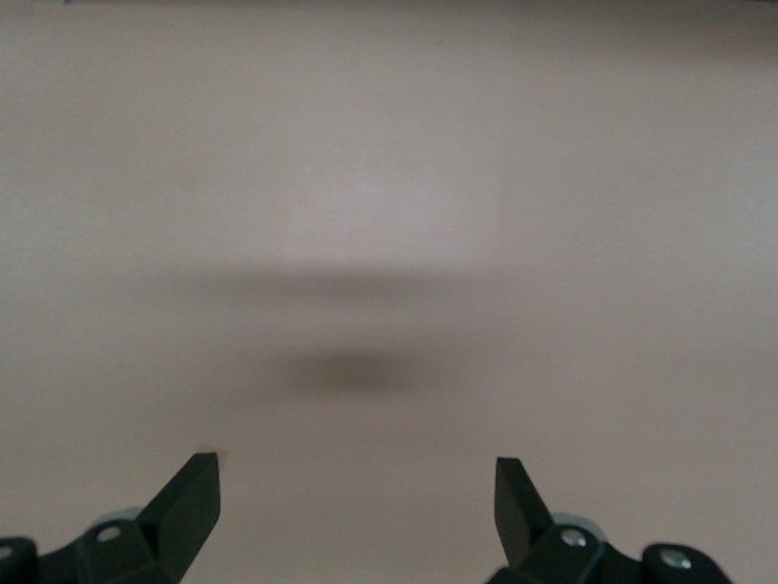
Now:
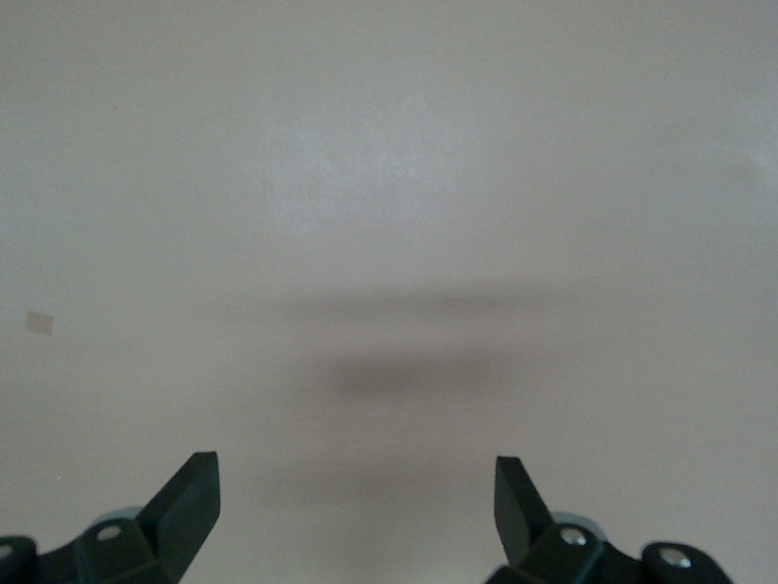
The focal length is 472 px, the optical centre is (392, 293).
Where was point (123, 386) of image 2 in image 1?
[305, 529]
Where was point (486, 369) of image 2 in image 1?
[714, 517]
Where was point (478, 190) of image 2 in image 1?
[725, 325]
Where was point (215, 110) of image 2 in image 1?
[450, 223]
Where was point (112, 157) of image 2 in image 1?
[324, 270]
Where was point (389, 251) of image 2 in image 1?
[624, 387]
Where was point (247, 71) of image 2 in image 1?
[490, 183]
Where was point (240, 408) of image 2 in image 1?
[438, 556]
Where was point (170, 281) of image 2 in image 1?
[375, 413]
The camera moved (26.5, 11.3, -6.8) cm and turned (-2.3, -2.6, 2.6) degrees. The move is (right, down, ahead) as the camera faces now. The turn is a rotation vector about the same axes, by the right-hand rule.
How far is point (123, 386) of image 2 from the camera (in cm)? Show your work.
In image 1: (305, 529)
Lens distortion: small
Without the rotation = (305, 529) rotated by (2.3, 2.6, -2.6) degrees = (338, 507)
Parallax in x = 338 - 123 = 215 px
Pixels from centre = 338 - 392 = -54 px
Depth = (focal length × move right - pixels from centre × move ahead) / parallax = (472 × 26.5 - (-54) × (-6.8)) / 215 = (12508 - 367.2) / 215 = 12140.8 / 215 = 56.5 cm
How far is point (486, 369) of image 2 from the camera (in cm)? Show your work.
In image 1: (714, 517)
Lens distortion: small
Without the rotation = (714, 517) rotated by (2.3, 2.6, -2.6) degrees = (750, 486)
Parallax in x = 750 - 486 = 264 px
Pixels from centre = 750 - 392 = 358 px
Depth = (focal length × move right - pixels from centre × move ahead) / parallax = (472 × 26.5 - 358 × (-6.8)) / 264 = (12508 - (-2434.4)) / 264 = 14942.4 / 264 = 56.6 cm
